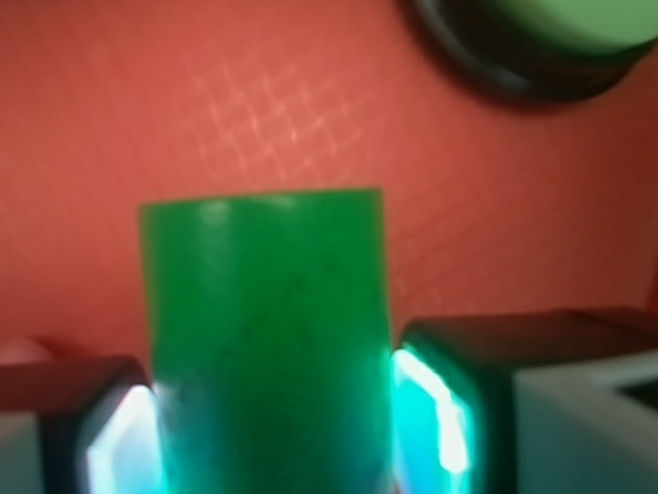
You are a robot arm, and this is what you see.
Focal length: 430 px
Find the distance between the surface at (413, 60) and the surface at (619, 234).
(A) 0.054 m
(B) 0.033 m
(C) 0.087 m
C
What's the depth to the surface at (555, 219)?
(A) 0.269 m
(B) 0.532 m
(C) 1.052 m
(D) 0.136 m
D
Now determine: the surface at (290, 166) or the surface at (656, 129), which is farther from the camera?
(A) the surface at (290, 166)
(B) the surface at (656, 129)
B
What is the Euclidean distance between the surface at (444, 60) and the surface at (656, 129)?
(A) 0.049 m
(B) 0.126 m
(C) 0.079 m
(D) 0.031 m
C
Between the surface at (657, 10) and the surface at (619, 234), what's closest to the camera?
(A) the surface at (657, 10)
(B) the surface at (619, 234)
A
